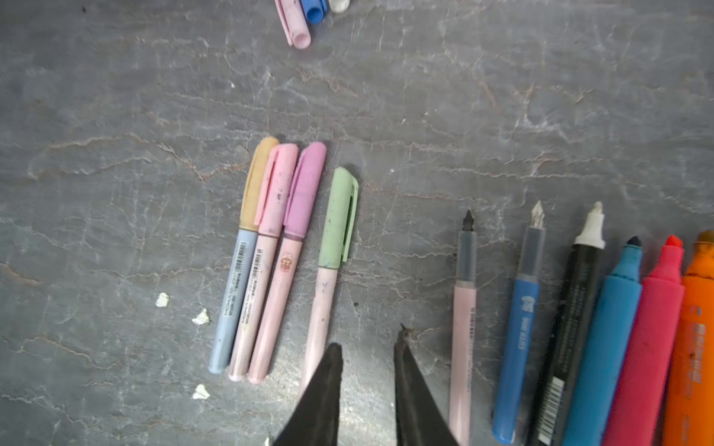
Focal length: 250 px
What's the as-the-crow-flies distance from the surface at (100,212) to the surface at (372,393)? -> 22.2 centimetres.
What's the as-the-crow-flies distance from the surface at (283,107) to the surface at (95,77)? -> 16.2 centimetres.
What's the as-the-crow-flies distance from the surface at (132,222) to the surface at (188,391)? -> 11.5 centimetres.
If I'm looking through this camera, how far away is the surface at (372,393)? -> 14.8 centimetres.
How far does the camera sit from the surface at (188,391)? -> 15.6 centimetres.
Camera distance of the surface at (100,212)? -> 18.2 centimetres.
